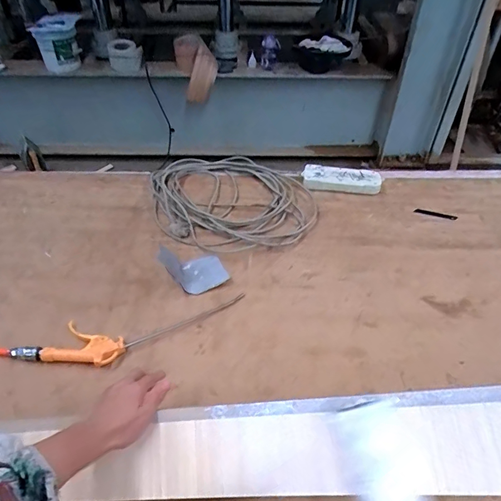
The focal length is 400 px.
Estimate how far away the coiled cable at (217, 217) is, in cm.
102.2
